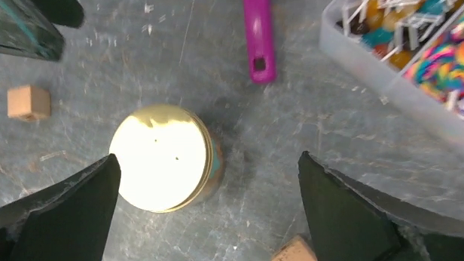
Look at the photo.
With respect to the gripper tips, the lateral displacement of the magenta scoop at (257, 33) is 4.1 centimeters to the right.
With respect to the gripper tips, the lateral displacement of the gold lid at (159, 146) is 3.9 centimeters to the left.
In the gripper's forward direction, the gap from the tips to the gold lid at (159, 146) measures 6.4 centimeters.
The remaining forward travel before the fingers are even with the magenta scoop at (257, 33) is 16.1 centimeters.
